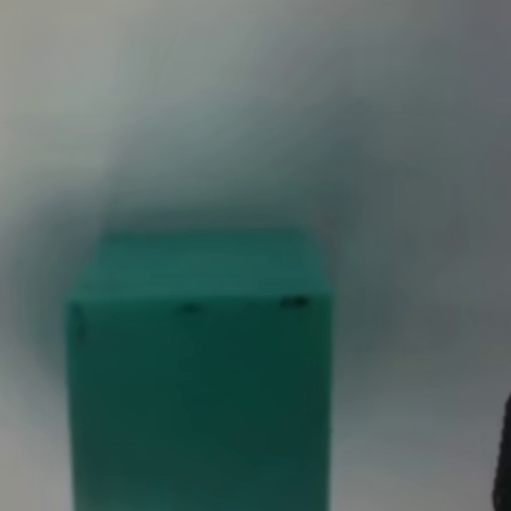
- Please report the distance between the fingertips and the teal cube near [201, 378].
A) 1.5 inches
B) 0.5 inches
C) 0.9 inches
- B
